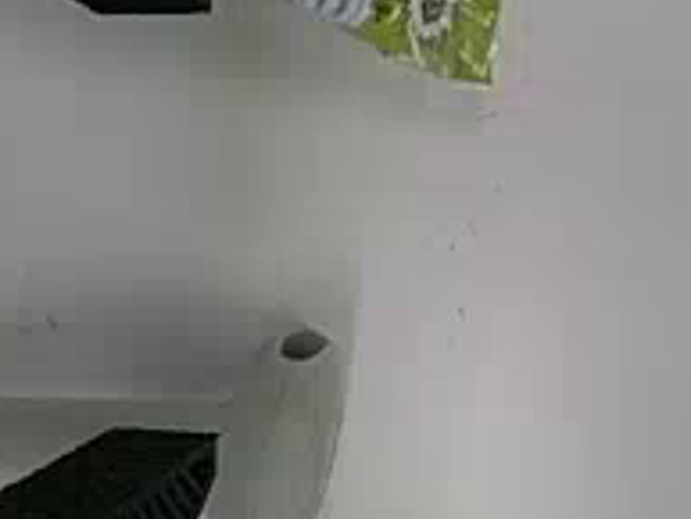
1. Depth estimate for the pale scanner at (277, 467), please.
26.1 centimeters
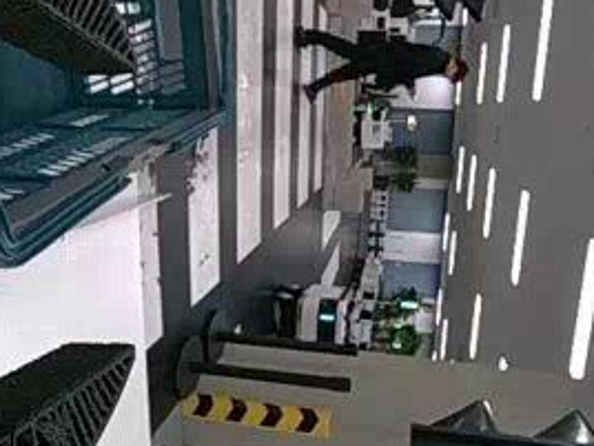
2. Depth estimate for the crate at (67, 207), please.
25.2 centimeters
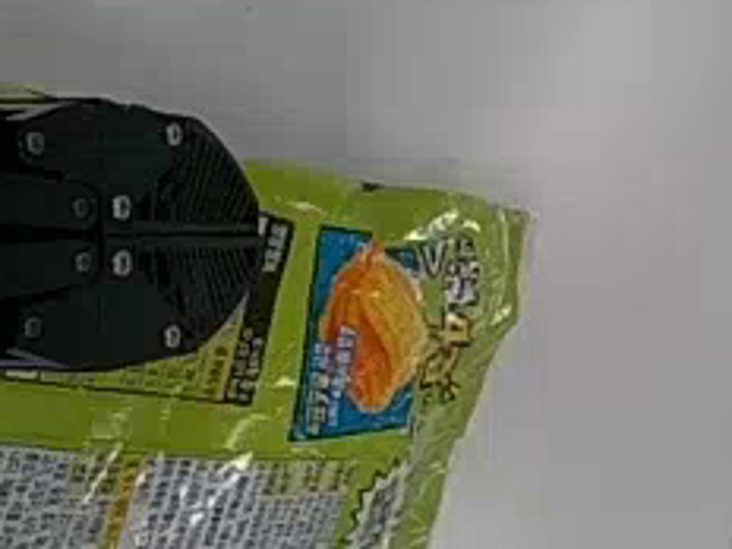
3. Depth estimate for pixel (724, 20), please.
36.8 centimeters
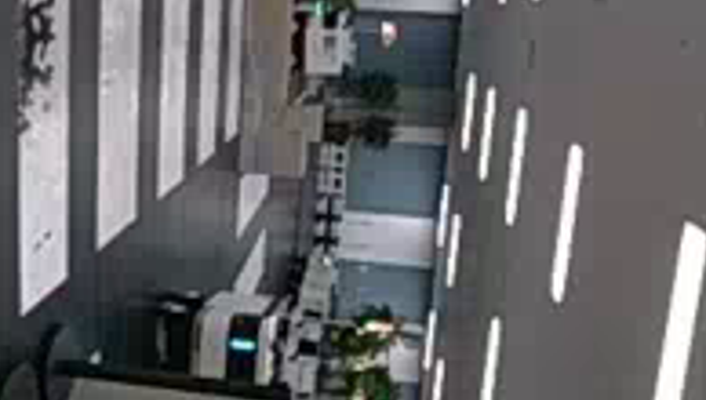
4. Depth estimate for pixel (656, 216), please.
472.8 centimeters
